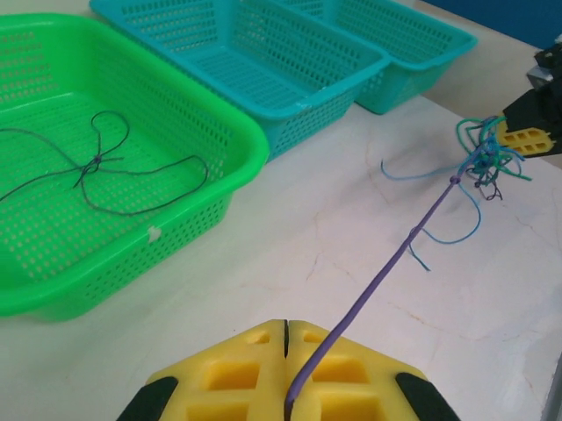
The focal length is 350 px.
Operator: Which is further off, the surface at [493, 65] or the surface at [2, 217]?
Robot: The surface at [493, 65], I'd say.
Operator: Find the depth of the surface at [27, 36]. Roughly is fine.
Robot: It's 0.41 metres away.
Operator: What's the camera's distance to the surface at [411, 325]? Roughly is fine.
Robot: Roughly 0.32 metres from the viewpoint.
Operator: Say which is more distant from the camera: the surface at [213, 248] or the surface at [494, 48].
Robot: My answer is the surface at [494, 48].
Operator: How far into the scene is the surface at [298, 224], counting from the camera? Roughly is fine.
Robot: Somewhere near 0.38 metres.
